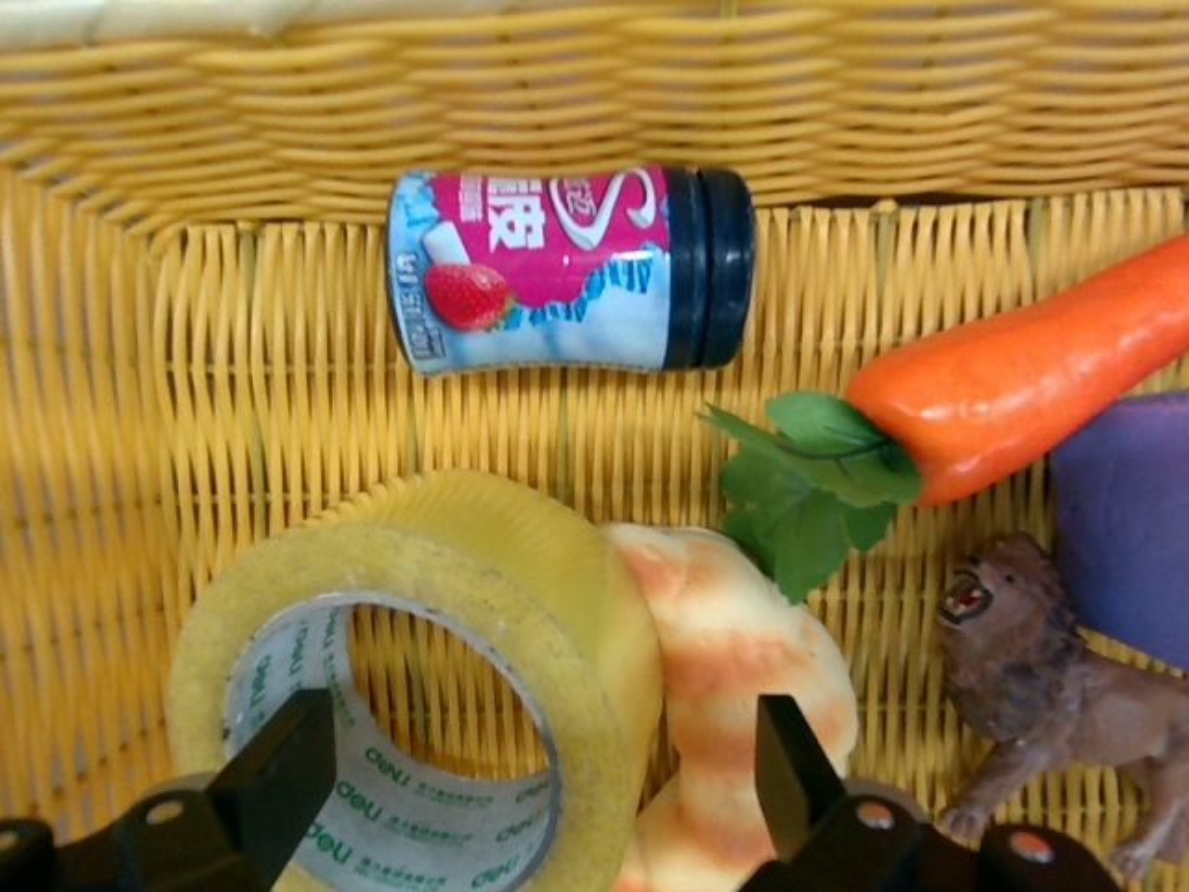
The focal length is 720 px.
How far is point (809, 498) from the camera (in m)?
0.18
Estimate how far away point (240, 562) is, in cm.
15.4
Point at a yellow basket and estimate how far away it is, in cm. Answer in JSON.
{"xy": [948, 162], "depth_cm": 18.2}
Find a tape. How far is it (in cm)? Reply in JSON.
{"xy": [472, 552], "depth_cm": 14.7}
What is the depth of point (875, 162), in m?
0.18
